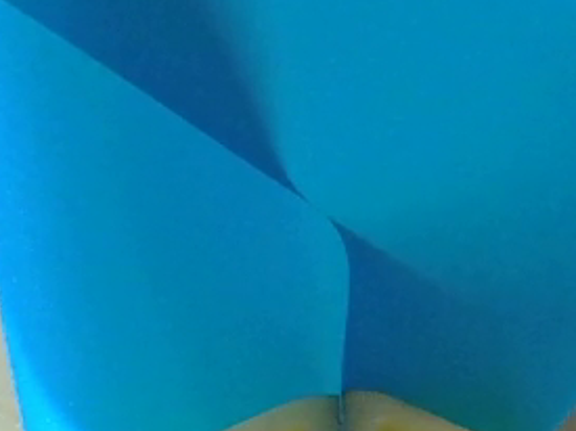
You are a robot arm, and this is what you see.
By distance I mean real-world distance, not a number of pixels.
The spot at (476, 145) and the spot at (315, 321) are 3 centimetres apart.
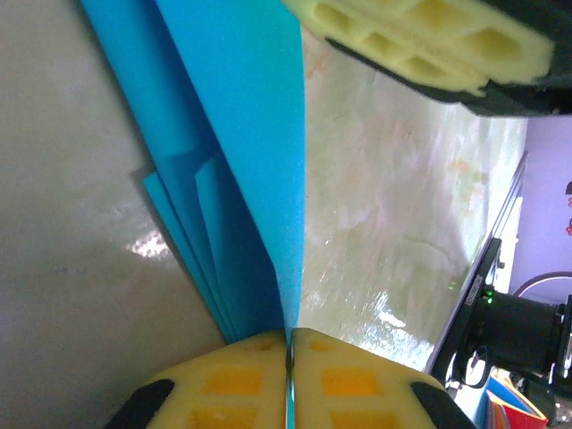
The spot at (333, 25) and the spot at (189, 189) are 5 centimetres apart.
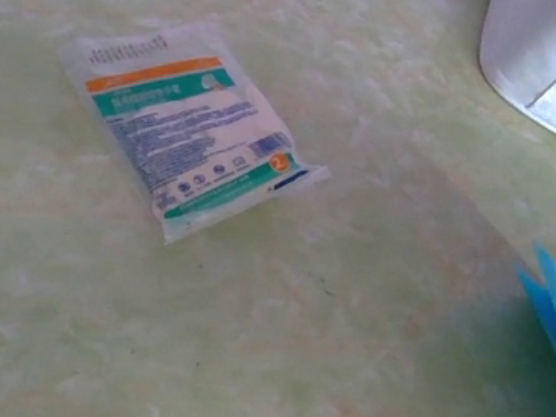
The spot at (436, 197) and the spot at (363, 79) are 9 centimetres apart.
